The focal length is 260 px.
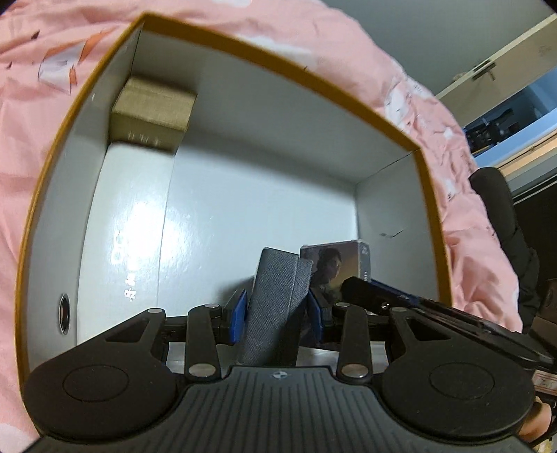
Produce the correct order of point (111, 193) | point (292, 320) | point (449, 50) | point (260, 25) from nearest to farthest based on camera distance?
point (292, 320) → point (111, 193) → point (260, 25) → point (449, 50)

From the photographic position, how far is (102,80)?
0.302 ft

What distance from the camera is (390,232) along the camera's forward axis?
10.94 inches

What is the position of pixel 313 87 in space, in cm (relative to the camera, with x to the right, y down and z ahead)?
(2.7, -11.6, 18.4)

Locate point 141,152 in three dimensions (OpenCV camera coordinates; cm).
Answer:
(-10.3, -6.0, 16.8)

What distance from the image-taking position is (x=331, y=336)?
10.1 cm

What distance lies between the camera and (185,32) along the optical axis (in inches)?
4.97

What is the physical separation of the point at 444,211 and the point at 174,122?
0.481m

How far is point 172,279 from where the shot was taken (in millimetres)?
186

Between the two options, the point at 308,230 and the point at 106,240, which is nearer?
the point at 106,240

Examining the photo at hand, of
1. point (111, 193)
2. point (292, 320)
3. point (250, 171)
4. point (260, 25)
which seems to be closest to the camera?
point (292, 320)

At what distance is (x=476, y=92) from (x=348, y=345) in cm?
231.8

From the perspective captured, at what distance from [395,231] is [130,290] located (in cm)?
26.2

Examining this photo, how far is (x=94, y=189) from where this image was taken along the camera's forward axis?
147mm

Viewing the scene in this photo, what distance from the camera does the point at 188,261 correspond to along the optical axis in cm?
19.8

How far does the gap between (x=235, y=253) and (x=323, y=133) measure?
142 millimetres

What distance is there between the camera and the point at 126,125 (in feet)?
0.488

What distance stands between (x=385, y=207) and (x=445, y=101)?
1.968 metres

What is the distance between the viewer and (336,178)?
0.322 m

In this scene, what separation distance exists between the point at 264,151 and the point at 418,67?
6.285 feet

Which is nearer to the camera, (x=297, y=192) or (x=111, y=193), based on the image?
(x=111, y=193)

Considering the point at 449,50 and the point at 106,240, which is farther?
the point at 449,50

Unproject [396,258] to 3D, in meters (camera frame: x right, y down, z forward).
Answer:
(0.127, 0.028, 0.264)
